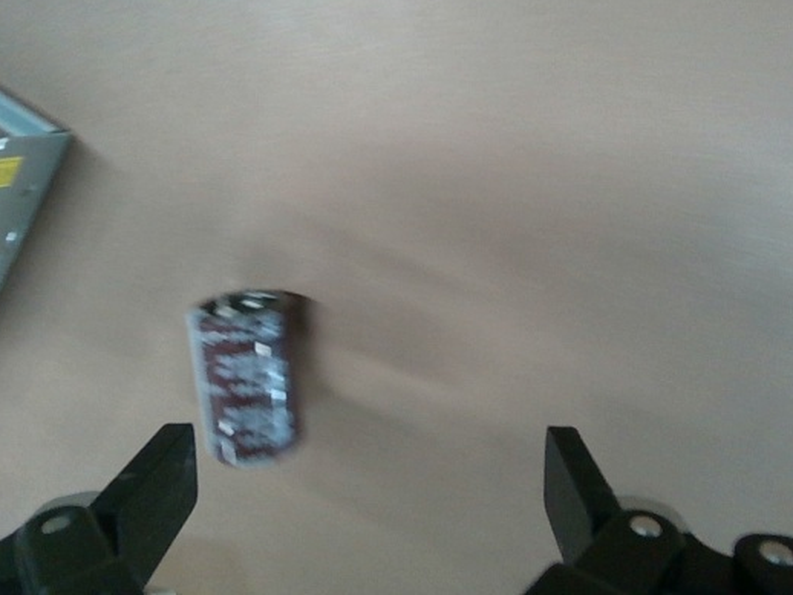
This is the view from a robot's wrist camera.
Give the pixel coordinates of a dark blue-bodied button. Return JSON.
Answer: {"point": null}
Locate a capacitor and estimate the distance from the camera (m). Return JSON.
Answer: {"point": [247, 377], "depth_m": 0.169}
